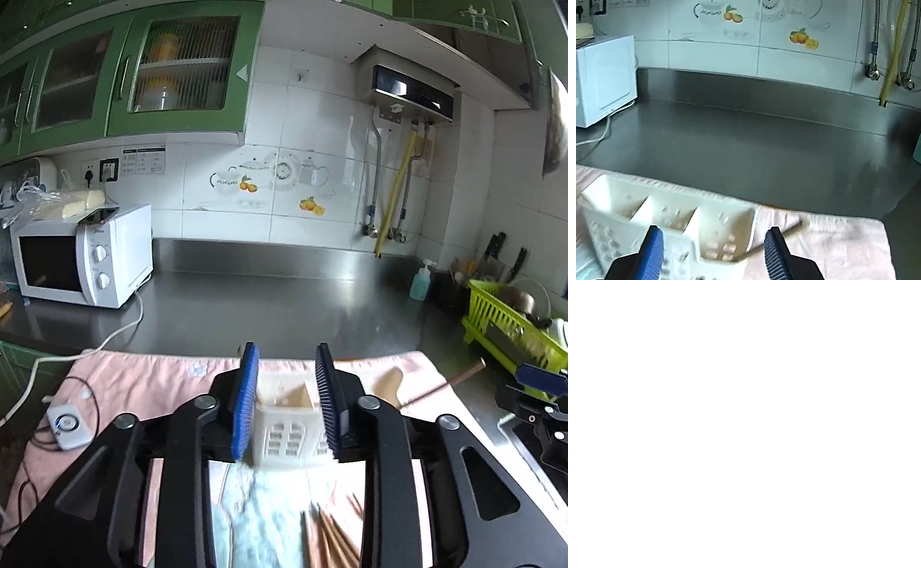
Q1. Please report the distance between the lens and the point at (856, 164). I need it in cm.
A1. Looks like 75.5 centimeters.

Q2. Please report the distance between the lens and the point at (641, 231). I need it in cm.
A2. Looks like 26.5 centimeters.

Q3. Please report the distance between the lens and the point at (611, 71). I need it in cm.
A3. Looks like 83.9 centimeters.

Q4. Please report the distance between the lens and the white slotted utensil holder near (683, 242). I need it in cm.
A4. Looks like 26.2 centimeters.

